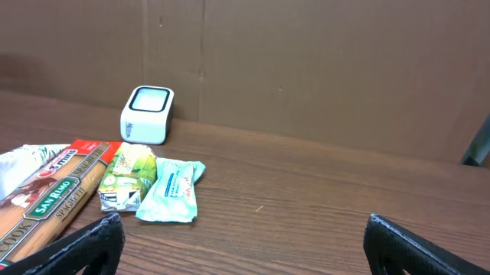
As the camera sees it, on which side, left or right, is the teal packet at (x=169, y=205) free to be touched without a sideways swipe also catching the white packet at (x=23, y=160)?
right

Cutting the photo along a vertical line between the white packet at (x=23, y=160) and the teal packet at (x=169, y=205), which half, right or left, would the white packet at (x=23, y=160) end up in?
left

